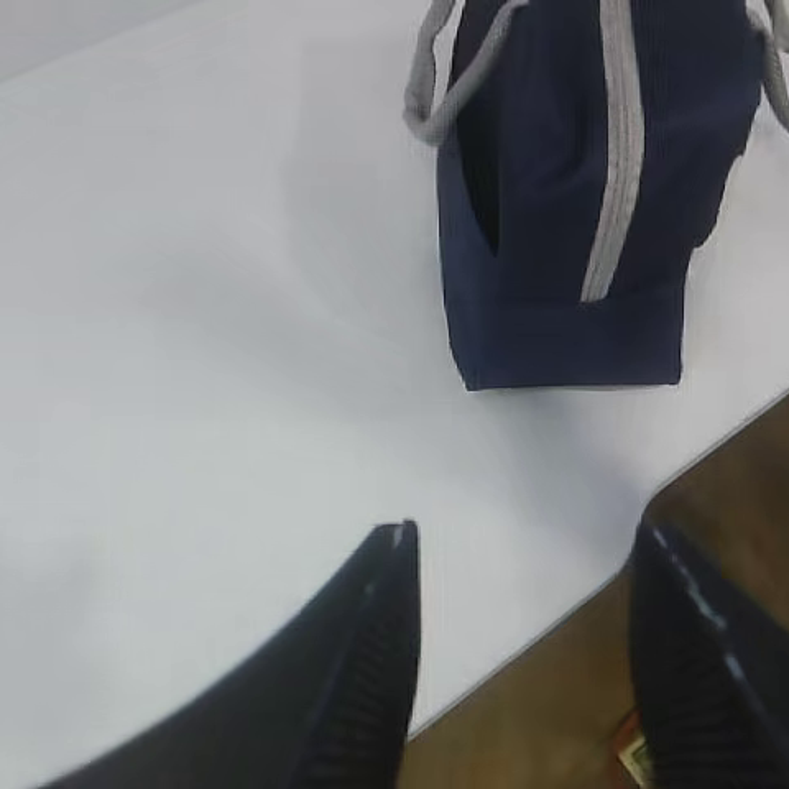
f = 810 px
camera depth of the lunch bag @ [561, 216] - 365 mm
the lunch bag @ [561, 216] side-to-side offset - 18 mm right
